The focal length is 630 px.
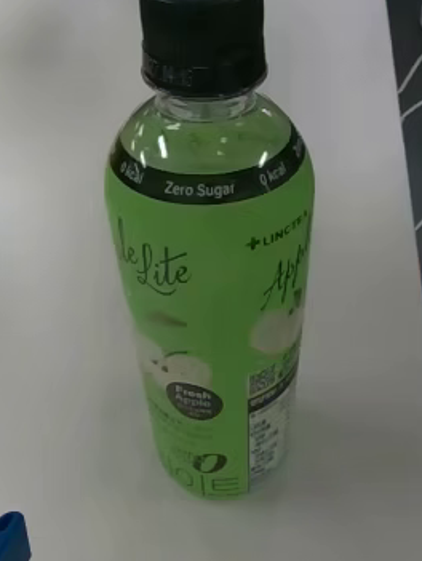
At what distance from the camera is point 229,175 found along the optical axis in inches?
6.62

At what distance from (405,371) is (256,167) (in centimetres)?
20.1

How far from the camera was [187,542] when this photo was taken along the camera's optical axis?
0.871ft

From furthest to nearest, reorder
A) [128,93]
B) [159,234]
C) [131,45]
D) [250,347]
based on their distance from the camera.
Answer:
[131,45] > [128,93] > [250,347] > [159,234]

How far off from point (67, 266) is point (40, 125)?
0.17 metres

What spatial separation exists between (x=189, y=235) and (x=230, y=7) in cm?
5.6

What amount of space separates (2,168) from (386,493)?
1.174 ft

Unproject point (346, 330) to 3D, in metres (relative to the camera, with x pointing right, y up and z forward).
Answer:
(0.077, -0.028, 0.353)

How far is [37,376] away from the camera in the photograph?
338mm

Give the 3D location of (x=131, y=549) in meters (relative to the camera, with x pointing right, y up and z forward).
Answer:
(-0.035, -0.117, 0.265)

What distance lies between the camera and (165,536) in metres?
0.27

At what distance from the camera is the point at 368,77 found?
571mm

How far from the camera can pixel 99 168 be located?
0.48 meters

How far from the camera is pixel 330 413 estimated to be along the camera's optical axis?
312mm

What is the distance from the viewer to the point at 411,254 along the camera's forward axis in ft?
1.31

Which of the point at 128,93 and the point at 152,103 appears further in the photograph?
the point at 128,93

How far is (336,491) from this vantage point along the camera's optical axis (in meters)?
0.28

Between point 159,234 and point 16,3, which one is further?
point 16,3

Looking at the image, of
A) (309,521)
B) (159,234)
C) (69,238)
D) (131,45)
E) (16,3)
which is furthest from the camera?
(16,3)

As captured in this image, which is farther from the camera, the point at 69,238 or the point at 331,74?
the point at 331,74

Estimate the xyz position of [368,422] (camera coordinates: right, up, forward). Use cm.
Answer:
(8.0, -7.2, 30.7)

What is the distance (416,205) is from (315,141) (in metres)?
1.26

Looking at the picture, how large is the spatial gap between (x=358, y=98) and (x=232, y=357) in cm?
40.2
